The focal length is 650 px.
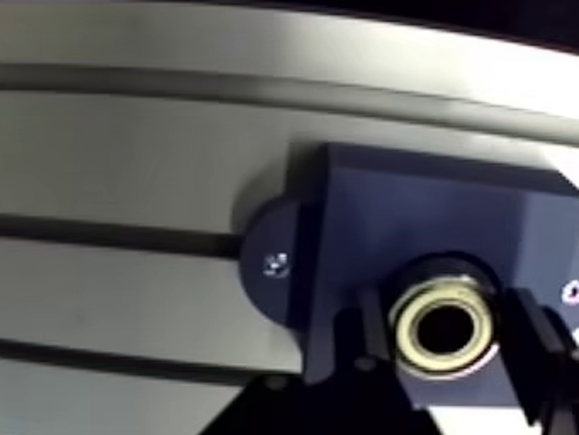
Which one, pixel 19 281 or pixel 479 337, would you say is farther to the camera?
pixel 19 281

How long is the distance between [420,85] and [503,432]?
0.139 m

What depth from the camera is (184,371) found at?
228 millimetres

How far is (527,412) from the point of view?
0.479 feet

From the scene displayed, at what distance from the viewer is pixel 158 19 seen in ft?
0.582

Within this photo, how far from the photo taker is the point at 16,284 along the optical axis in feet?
0.694

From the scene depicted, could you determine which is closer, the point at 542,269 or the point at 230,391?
the point at 542,269

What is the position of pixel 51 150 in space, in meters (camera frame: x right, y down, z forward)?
(-0.074, -0.021, 0.193)

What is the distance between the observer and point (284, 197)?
0.636 feet

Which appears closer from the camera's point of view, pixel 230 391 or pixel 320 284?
pixel 320 284

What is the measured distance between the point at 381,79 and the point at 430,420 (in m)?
0.107

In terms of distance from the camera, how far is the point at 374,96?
0.190 metres

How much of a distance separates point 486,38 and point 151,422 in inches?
6.97

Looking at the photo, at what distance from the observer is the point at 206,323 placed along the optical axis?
0.215 metres

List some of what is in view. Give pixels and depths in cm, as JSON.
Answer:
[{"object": "bearing", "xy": [444, 328], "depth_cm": 18.0}, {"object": "dark blue housing", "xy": [455, 218], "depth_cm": 17.4}]

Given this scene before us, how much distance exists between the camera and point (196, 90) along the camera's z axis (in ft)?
0.629

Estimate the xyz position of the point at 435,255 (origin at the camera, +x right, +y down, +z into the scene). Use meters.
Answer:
(0.040, 0.010, 0.178)

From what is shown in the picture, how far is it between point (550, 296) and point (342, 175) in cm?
7.3
